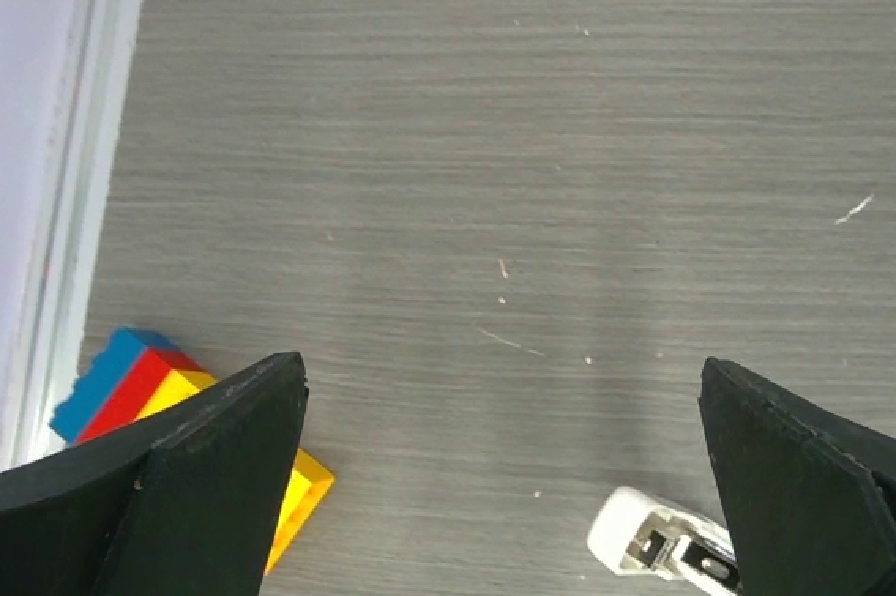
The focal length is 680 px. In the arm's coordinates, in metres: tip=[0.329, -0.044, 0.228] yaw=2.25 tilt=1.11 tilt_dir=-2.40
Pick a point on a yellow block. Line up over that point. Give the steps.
Yellow block: pixel (309, 478)
Spot straight below the gripper: (549, 416)
Gap right in the image ≈ -0.117 m
Gap up in the image ≈ -0.032 m
Image right, in the arm's axes = (cos(yaw), sin(yaw)) = (cos(2.25), sin(2.25)) = (-0.628, 0.778)
Image up, in the arm's axes = (-sin(yaw), cos(yaw)) = (-0.778, -0.628)
Move = gap right × image right + gap up × image up = -0.117 × (-0.628, 0.778) + (-0.032) × (-0.778, -0.628) = (0.098, -0.071) m
New position = tip + move = (0.329, -0.044) + (0.098, -0.071) = (0.427, -0.115) m
Length of the move = √(0.098² + (-0.071)²) = 0.121 m
Lined up before moving (within 0.02 m)? 0.121 ≥ 0.02, so no
